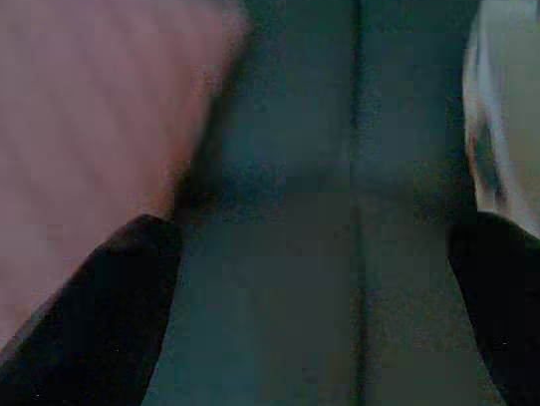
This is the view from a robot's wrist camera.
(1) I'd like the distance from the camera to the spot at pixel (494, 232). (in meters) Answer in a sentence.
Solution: The depth of the spot at pixel (494, 232) is 0.085 m.
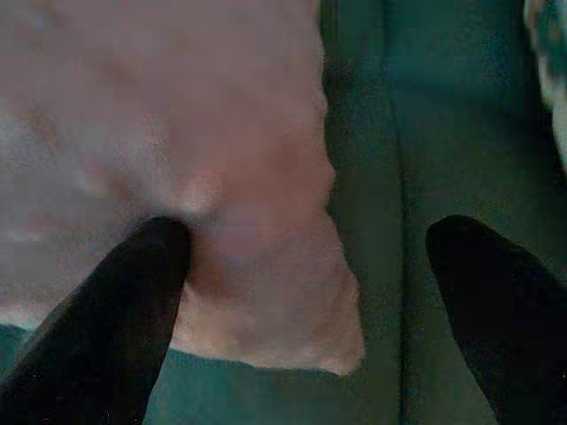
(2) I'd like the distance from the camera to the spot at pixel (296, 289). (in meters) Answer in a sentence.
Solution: The depth of the spot at pixel (296, 289) is 0.108 m.
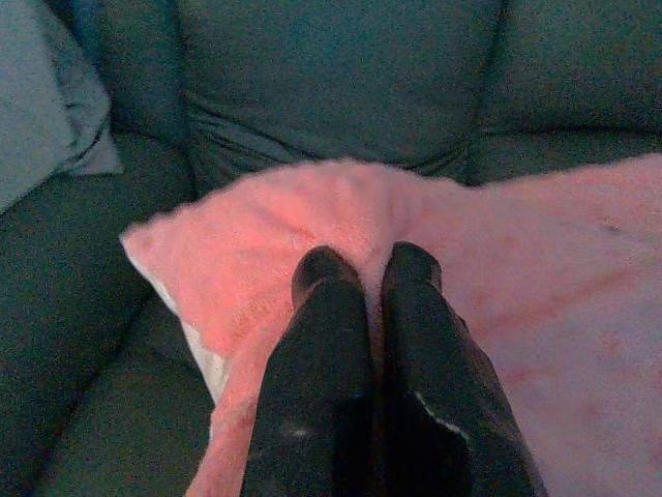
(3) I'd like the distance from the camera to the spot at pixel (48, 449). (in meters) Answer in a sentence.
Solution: The depth of the spot at pixel (48, 449) is 0.366 m.
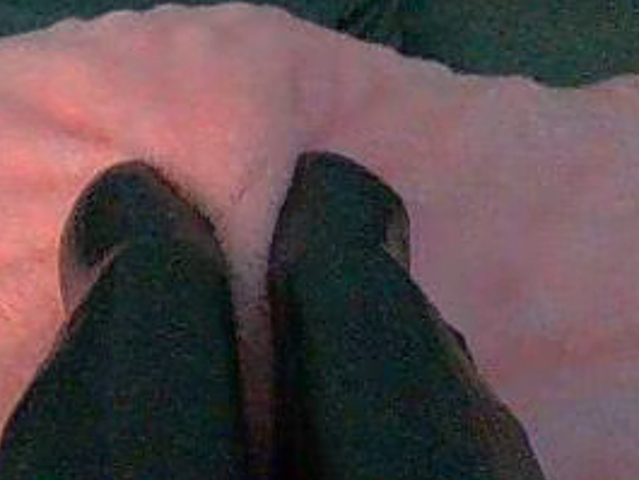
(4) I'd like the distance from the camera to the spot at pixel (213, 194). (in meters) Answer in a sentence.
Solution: The depth of the spot at pixel (213, 194) is 0.100 m.
